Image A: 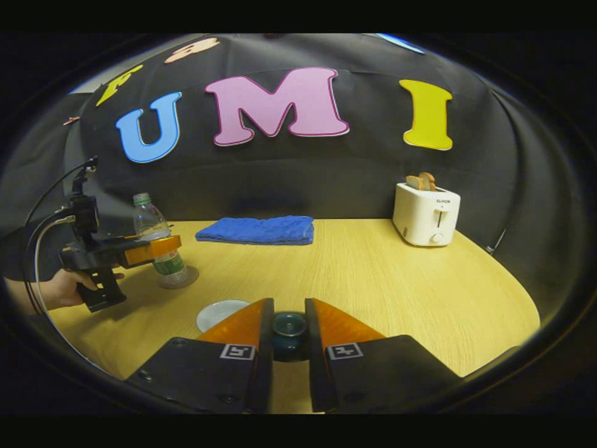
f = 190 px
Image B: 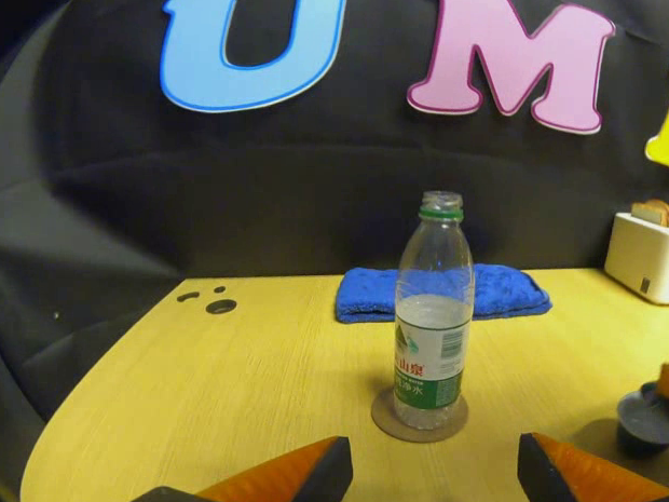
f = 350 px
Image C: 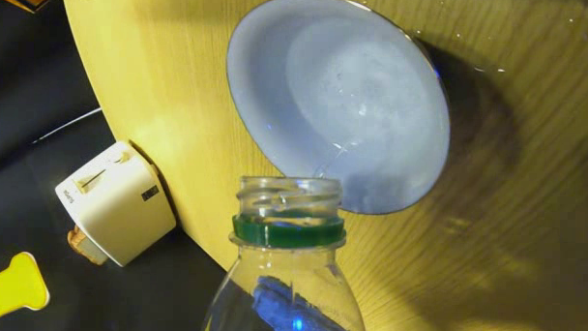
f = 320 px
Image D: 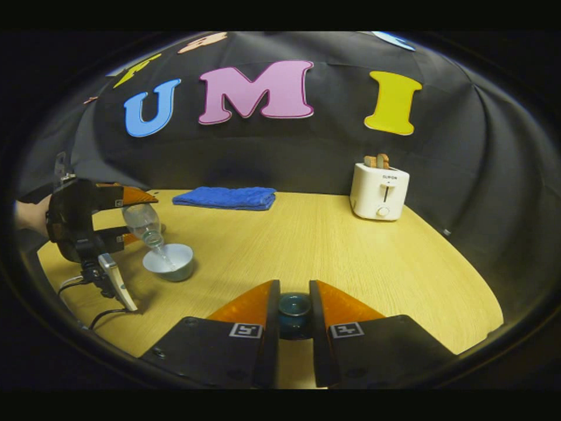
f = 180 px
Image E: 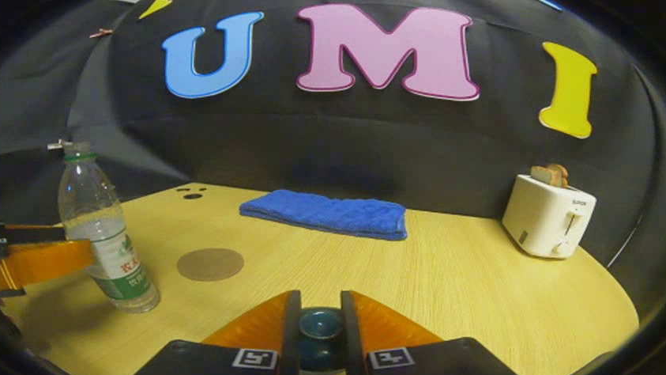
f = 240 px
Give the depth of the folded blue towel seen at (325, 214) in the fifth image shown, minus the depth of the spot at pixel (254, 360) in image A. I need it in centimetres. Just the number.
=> 42.3
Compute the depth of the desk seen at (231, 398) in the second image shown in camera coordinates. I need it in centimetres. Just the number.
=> 31.5
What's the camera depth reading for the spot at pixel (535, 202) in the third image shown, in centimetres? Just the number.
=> 9.6
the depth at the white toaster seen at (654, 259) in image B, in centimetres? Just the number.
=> 42.9
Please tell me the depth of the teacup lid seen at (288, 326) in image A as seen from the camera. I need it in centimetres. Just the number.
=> 10.6
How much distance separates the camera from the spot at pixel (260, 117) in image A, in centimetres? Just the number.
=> 40.8
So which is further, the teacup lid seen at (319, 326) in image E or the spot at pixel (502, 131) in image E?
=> spot at pixel (502, 131) in image E
